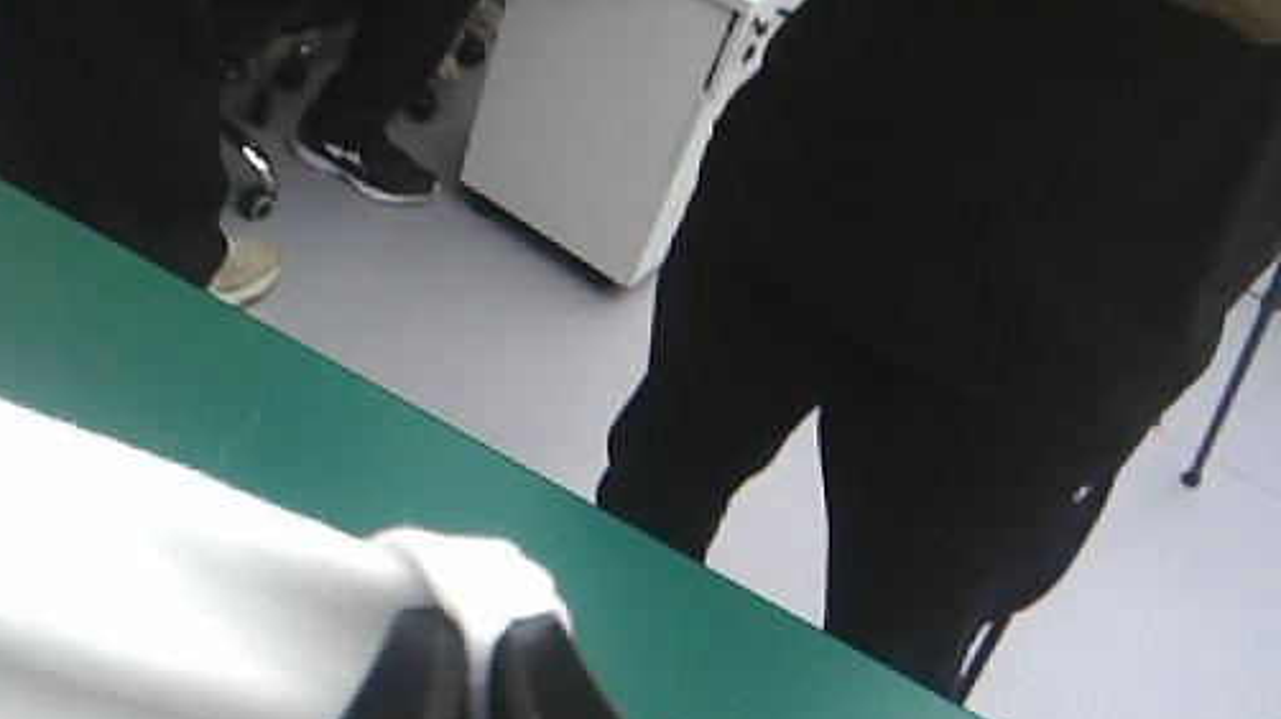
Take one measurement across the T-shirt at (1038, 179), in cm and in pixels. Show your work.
Actual size ≈ 36.6 cm
Edges: (777, 41), (1241, 287)
Size in pixels = sqrt((1241 - 777)^2 + (287 - 41)^2) = 525 px
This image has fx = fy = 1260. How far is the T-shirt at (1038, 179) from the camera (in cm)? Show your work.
Distance from the camera = focal length * actual size / size in pixels = 1260 * 36.6 / 525 = 87.8 cm
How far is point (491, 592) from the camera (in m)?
0.116
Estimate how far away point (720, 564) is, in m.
1.712
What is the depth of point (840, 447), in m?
1.058
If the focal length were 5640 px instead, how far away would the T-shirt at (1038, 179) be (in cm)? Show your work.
Distance from the camera = focal length * actual size / size in pixels = 5640 * 36.6 / 525 = 393.2 cm
